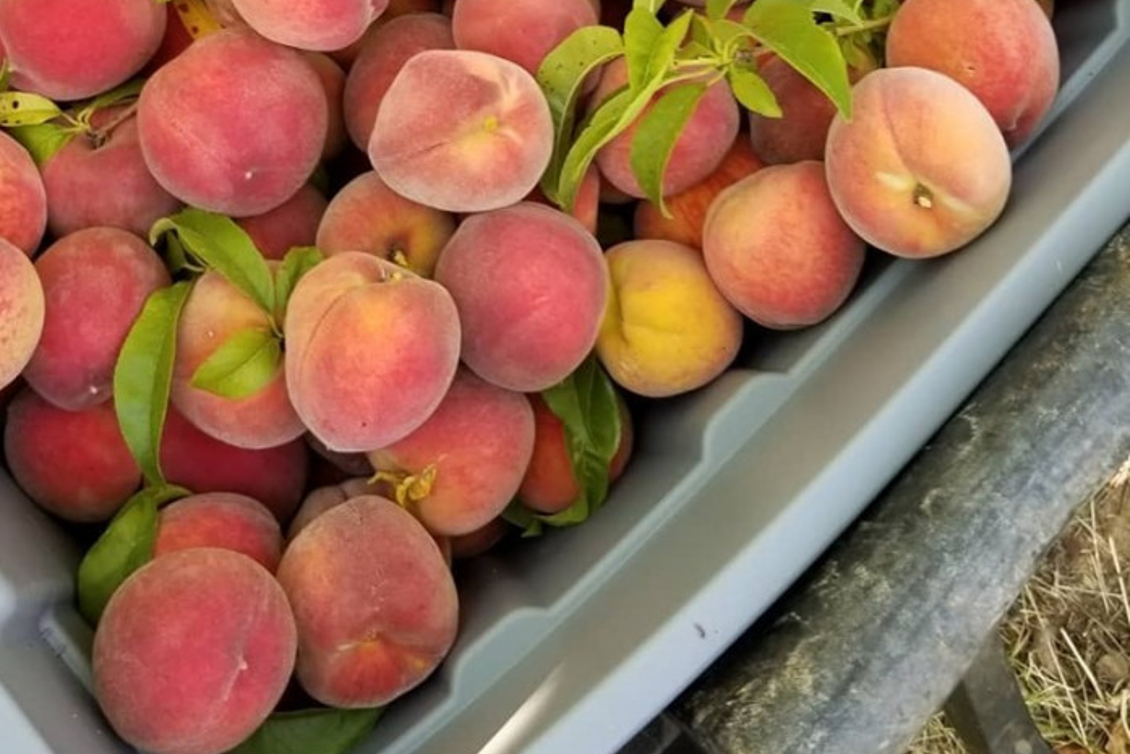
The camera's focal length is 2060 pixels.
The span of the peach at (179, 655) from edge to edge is 7 centimetres.
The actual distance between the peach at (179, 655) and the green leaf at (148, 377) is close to 10 centimetres.
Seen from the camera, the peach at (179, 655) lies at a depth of 67 centimetres.
